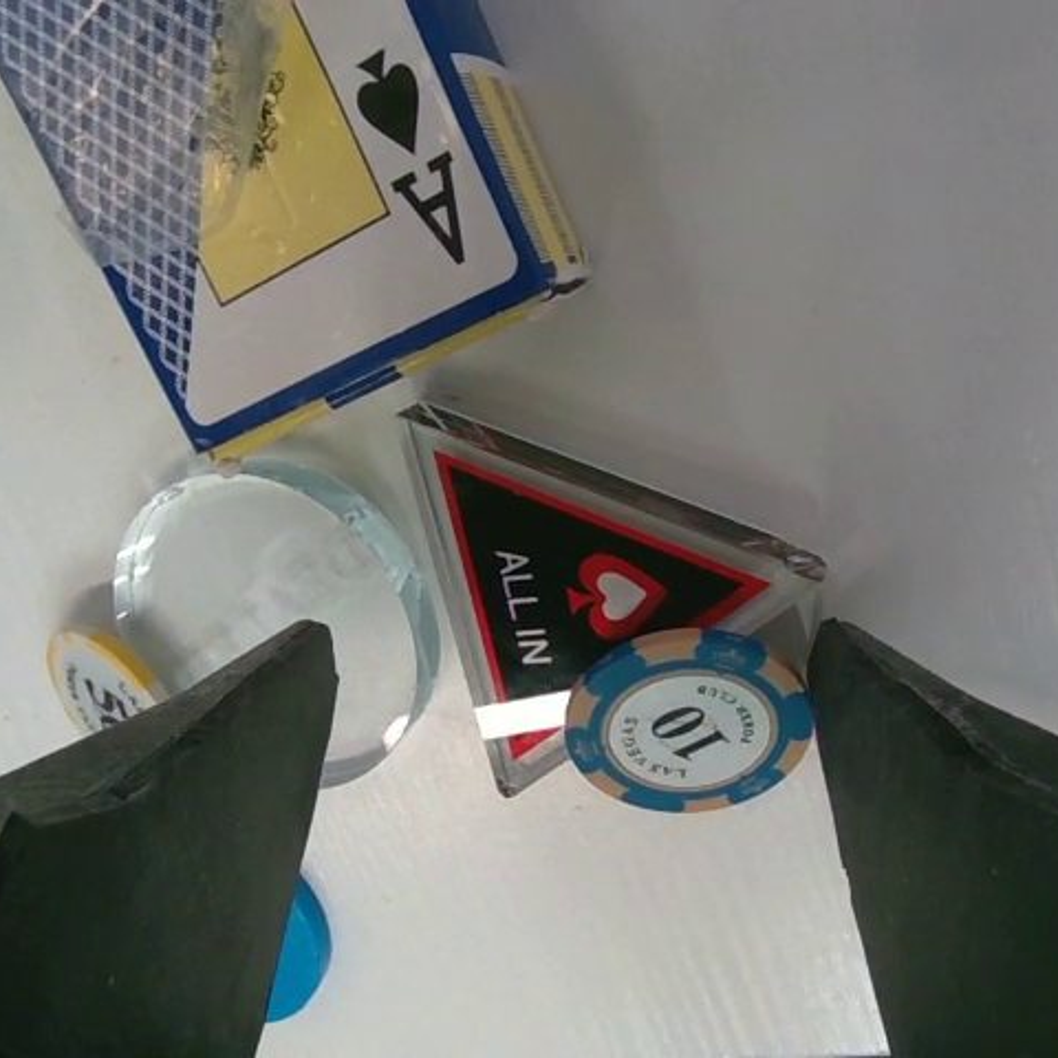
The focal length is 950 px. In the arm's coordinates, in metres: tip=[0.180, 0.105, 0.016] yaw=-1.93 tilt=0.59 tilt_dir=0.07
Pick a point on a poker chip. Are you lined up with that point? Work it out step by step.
Poker chip: pixel (688, 732)
Going straight down, the gripper lands at: (582, 621)
Gap right in the image: about 0.019 m
Gap up in the image: about -0.014 m
Image right, in the arm's axes = (cos(yaw), sin(yaw)) = (cos(-1.93), sin(-1.93)) = (-0.352, -0.936)
Image up, in the arm's axes = (-sin(yaw), cos(yaw)) = (0.936, -0.352)
Move = gap right * image right + gap up * image up = 0.019 * (-0.352, -0.936) + (-0.014) * (0.936, -0.352) = (-0.020, -0.013) m
New position = tip + move = (0.180, 0.105) + (-0.020, -0.013) = (0.160, 0.092) m
Length of the move = sqrt((-0.020)^2 + (-0.013)^2) = 0.024 m
Lined up (within 0.02 m)? 0.024 >= 0.02, so no
